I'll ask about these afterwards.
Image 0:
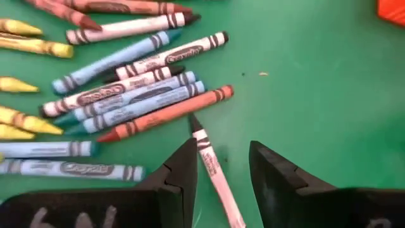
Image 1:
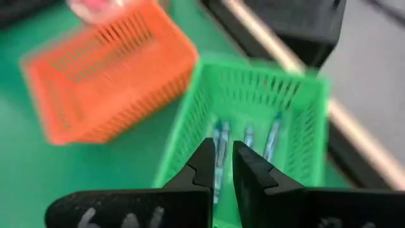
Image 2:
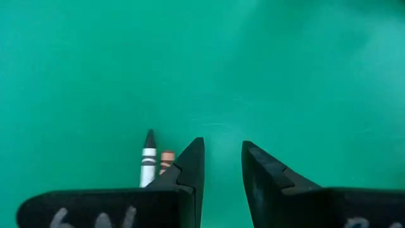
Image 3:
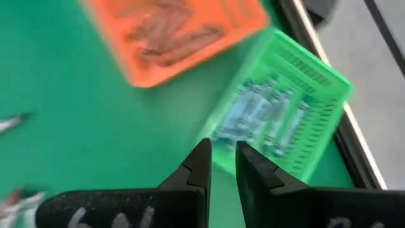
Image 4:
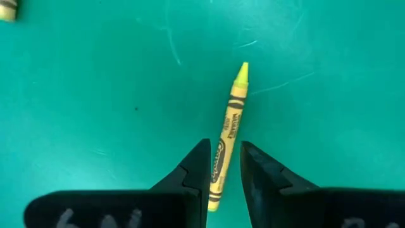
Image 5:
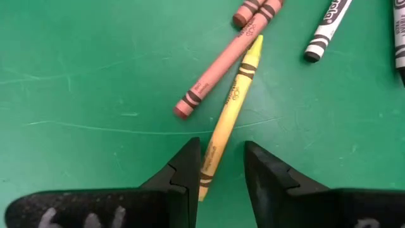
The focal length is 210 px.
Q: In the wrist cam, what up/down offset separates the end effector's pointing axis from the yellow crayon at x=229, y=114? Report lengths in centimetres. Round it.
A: A correction of 2 cm up.
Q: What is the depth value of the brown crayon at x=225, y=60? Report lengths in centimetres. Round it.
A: About 10 cm.
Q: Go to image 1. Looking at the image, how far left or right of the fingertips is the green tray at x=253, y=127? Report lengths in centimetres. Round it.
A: Maybe 4 cm to the right.
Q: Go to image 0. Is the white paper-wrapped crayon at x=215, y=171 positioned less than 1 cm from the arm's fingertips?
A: no
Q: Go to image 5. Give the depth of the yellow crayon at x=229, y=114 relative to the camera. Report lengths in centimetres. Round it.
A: Somewhere near 10 cm.
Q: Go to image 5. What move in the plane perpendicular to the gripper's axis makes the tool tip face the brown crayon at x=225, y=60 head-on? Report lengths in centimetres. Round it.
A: Translate 0 cm to the right and 4 cm up.
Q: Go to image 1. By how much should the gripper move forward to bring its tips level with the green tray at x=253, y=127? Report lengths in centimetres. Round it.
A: 11 cm along the approach axis.
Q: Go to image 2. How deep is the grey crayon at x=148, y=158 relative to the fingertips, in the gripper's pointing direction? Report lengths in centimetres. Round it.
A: Roughly 2 cm ahead of the tips.
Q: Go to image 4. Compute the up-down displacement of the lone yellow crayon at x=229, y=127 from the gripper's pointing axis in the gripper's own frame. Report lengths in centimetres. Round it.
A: I'd say 1 cm up.
